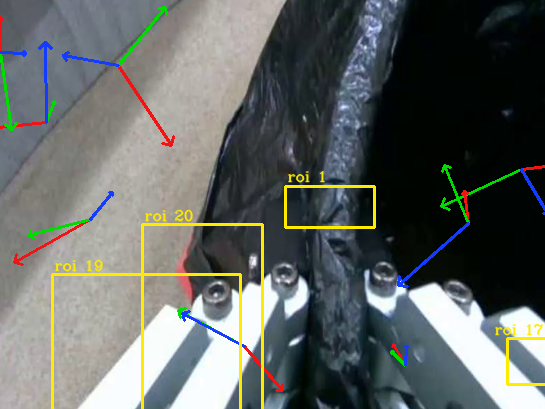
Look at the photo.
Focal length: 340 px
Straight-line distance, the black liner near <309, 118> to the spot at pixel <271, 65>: 4.3 cm.
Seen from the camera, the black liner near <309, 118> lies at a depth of 12.7 cm.
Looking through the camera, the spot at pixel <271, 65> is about 15.9 cm away.
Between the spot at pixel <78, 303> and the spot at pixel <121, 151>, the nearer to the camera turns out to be the spot at pixel <78, 303>.
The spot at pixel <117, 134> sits 50.3 cm from the camera.
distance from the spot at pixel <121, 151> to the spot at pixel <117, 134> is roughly 2.7 cm
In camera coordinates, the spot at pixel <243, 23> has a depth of 60.2 cm.
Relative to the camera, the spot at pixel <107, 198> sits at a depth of 46.1 cm.
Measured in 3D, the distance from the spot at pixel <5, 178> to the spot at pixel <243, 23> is 40.2 cm.
